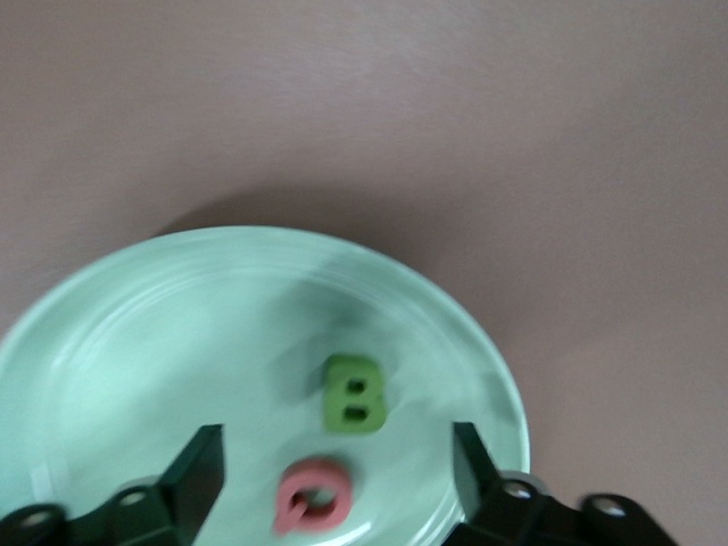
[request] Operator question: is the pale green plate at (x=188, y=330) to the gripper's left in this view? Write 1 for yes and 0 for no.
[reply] 1
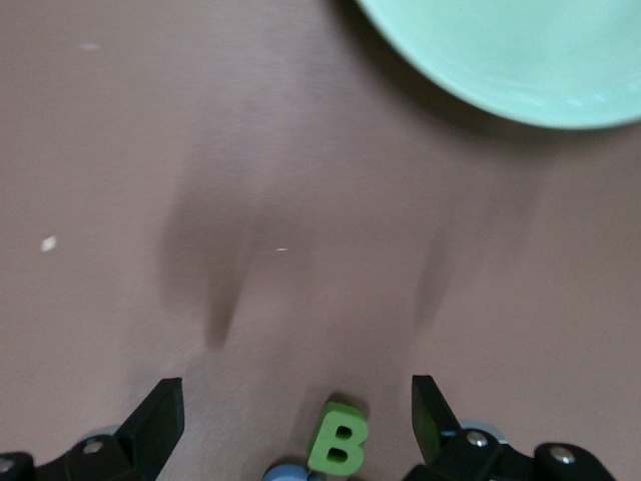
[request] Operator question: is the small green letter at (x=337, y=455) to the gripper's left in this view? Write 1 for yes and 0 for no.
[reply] 0
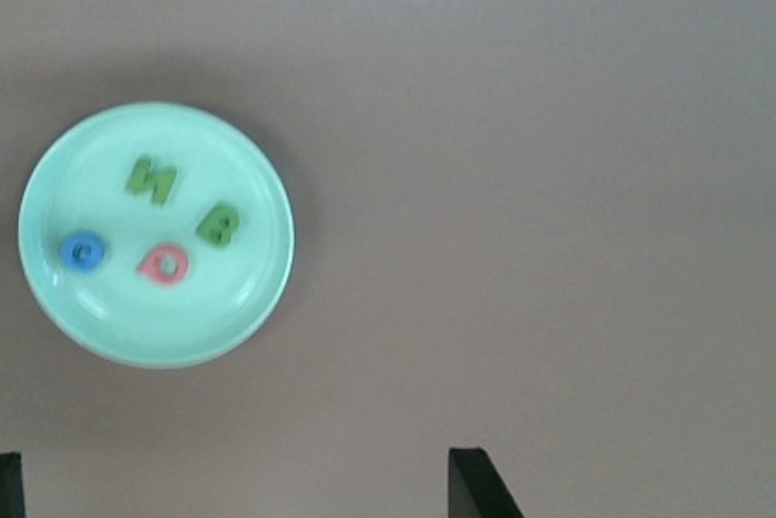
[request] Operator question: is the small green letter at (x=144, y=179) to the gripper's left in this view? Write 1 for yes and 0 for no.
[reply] 1
